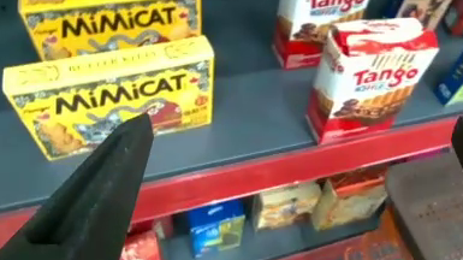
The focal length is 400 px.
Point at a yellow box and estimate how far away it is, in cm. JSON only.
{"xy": [75, 95], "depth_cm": 34.0}
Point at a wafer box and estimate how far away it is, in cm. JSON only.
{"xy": [379, 49], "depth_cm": 36.4}
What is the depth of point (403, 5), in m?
0.56
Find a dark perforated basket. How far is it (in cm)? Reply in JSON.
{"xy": [440, 223], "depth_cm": 59.2}
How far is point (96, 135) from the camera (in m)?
0.39
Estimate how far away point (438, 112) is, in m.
0.53
